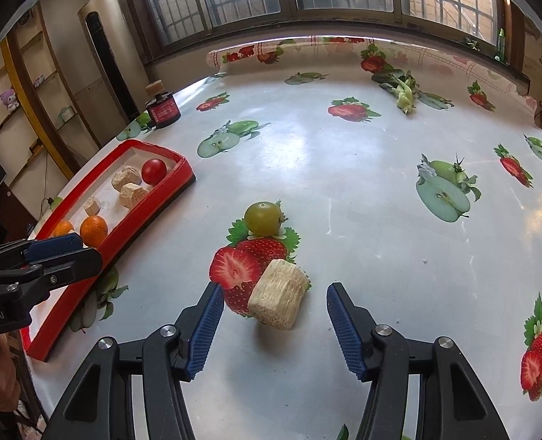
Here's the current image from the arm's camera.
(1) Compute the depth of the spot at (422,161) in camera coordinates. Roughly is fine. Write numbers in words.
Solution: one hundred ninety-six millimetres
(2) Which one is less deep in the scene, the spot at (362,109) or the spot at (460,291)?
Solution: the spot at (460,291)
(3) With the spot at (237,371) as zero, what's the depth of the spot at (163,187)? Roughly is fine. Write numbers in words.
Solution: eighty-six millimetres
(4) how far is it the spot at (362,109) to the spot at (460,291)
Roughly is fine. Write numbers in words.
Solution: two hundred sixty-nine millimetres
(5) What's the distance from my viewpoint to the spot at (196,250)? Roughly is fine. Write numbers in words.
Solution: one hundred seventy-six millimetres
